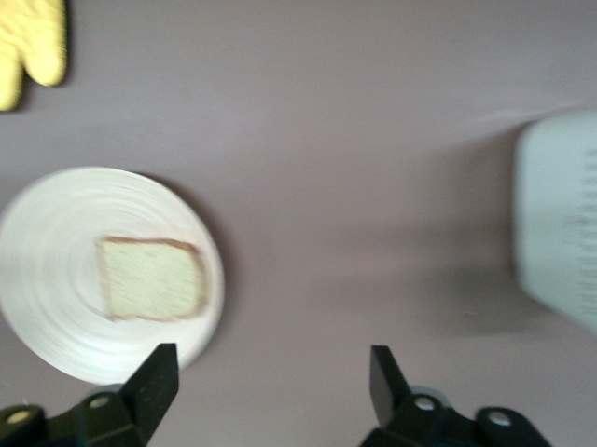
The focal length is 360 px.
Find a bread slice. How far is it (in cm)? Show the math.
Position in the image: (154, 277)
Edge pixels: (101, 277), (206, 281)
Size in the image = √((206 − 101)² + (281 − 277)²) = 105 px
Actual size ≈ 14.8 cm
Depth = focal length × actual size / size in the image = 360 × 14.8 / 105 = 50.7 cm
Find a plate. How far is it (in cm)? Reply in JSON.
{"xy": [54, 306], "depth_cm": 50.2}
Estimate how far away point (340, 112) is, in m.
0.473
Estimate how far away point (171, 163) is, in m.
0.490
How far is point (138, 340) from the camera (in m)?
0.517
